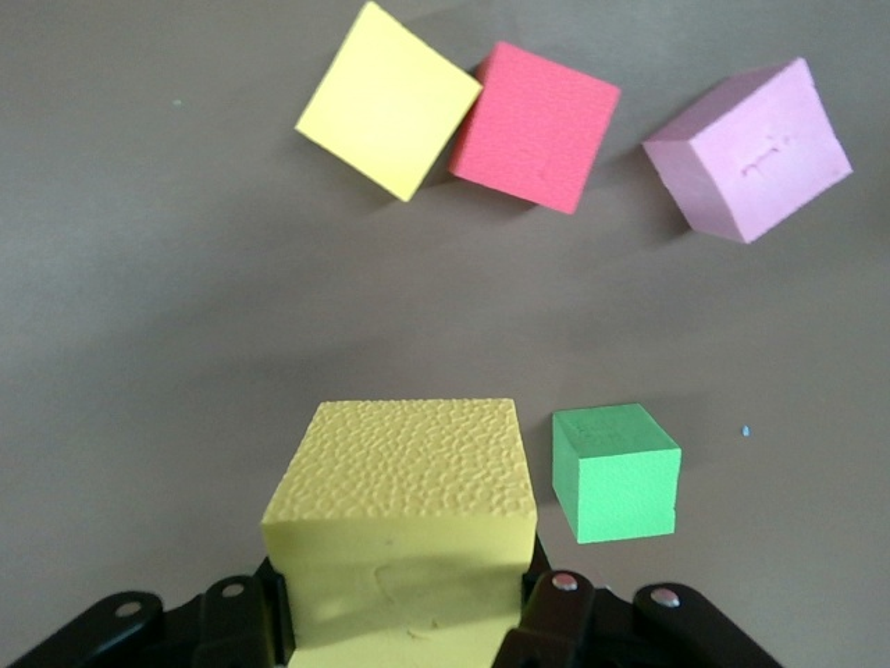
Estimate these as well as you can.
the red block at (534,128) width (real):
6.1 centimetres
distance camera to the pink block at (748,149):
25.5 centimetres
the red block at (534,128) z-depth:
24.6 centimetres
